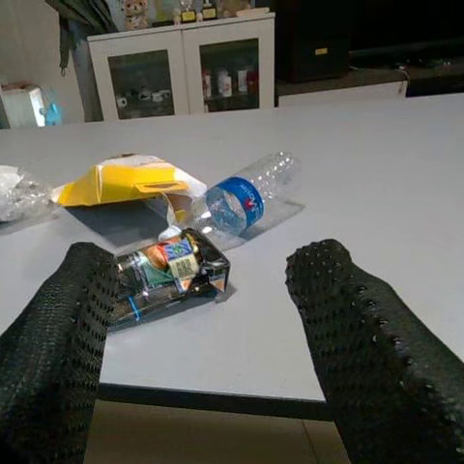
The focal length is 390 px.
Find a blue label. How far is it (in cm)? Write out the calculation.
Location: (237, 186)
Edges: (229, 178), (259, 218)
Size in the image = sqrt((259 - 229)^2 + (218 - 178)^2) = 50 px
Actual size: about 4.3 cm
Distance = focal length * actual size / size in the image = 390 * 4.3 / 50 = 33.5 cm
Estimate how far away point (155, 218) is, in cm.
39.5
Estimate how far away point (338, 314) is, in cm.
7.9
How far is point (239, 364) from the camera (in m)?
0.219
